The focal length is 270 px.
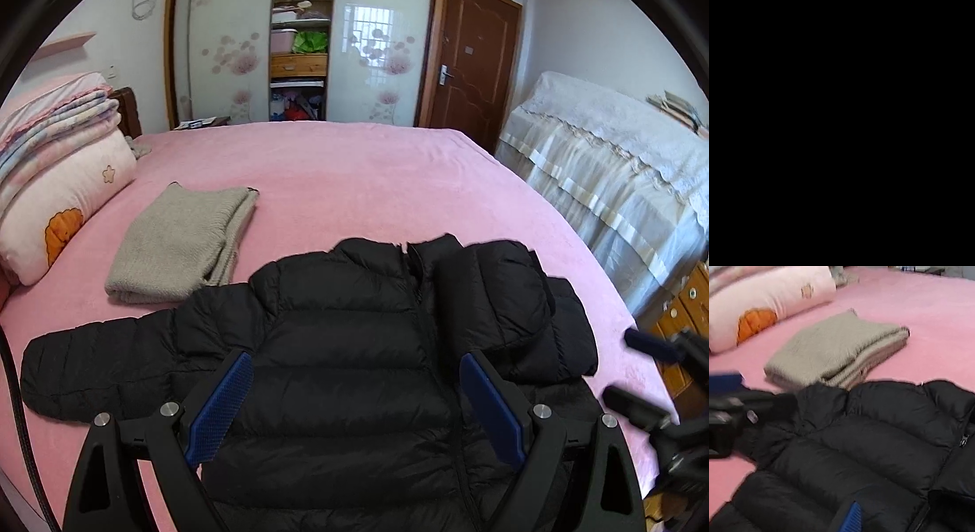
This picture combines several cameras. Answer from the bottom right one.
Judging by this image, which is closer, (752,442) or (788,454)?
(788,454)

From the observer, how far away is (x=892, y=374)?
23.10 inches

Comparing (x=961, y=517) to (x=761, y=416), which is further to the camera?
(x=961, y=517)

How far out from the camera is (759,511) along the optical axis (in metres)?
0.31

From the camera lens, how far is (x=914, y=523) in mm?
250

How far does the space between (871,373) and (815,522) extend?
0.39m

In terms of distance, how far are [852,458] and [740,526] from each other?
6.98 inches

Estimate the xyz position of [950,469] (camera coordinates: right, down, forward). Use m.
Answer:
(0.108, 0.072, 0.250)

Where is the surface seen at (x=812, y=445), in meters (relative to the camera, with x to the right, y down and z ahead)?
(-0.043, 0.063, 0.375)

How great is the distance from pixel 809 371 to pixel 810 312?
0.65 m

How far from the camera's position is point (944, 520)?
9.28 inches

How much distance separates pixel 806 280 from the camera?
1055 millimetres

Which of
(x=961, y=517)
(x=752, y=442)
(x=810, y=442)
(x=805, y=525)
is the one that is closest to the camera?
(x=961, y=517)

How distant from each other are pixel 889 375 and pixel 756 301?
0.65 metres

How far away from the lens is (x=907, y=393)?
41.6cm

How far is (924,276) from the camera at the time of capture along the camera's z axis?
4.912 feet

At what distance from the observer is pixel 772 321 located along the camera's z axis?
1.03 metres

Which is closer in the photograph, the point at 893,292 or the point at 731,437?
the point at 731,437

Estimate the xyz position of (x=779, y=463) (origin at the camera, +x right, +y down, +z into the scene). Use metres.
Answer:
(-0.090, 0.084, 0.363)

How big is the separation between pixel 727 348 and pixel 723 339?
0.142 feet

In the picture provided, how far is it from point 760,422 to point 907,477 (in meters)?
0.20

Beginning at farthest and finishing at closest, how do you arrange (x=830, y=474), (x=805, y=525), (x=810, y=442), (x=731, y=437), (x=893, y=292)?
(x=893, y=292)
(x=810, y=442)
(x=830, y=474)
(x=805, y=525)
(x=731, y=437)

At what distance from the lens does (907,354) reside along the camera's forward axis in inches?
25.69
